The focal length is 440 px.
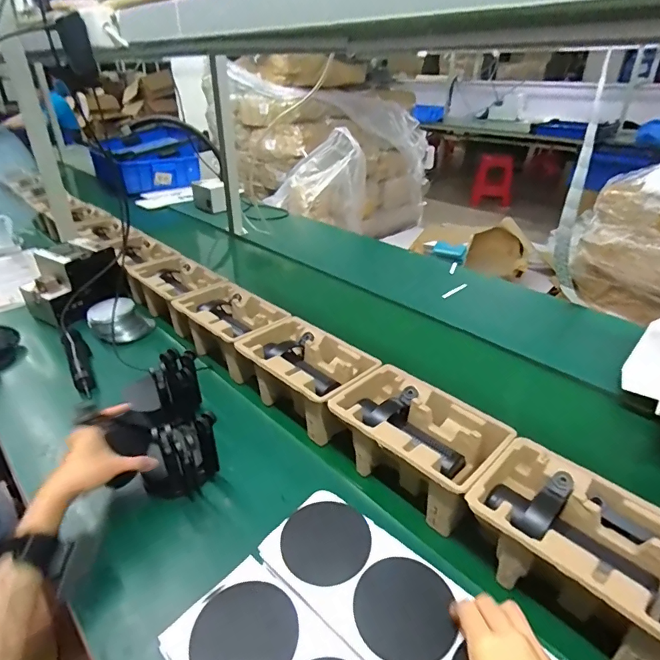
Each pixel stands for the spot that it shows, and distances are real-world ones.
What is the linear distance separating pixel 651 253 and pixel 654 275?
4.26 inches

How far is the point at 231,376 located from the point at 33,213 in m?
1.194

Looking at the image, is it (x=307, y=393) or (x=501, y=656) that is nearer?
(x=501, y=656)

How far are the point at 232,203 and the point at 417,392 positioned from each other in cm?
119.6

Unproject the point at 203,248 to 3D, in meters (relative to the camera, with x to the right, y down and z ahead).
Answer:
(-0.582, -0.374, 2.016)

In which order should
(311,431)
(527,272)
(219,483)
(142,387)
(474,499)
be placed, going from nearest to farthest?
1. (474,499)
2. (219,483)
3. (311,431)
4. (142,387)
5. (527,272)

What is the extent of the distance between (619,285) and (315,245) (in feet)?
4.445

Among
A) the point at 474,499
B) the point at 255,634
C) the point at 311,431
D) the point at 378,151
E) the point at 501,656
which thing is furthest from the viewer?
the point at 378,151

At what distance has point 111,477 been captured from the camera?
21.31 inches

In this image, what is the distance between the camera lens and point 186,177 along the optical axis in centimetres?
218.7

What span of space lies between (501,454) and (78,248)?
102.4cm

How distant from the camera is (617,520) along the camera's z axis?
1.633 ft

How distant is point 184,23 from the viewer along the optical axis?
0.554 meters

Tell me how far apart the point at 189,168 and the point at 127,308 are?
1437 mm

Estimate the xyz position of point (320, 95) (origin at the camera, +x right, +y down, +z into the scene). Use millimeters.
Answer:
(-57, -1373, 2577)

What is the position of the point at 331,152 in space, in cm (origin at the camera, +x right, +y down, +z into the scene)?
(0.7, -73.8, 182.7)

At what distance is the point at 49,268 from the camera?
3.420 ft

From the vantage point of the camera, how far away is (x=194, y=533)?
0.587 metres

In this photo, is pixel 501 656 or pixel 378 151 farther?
pixel 378 151

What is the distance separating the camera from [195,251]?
2043mm

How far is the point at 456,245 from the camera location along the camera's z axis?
7.300 feet

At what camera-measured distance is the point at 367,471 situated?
0.658 m
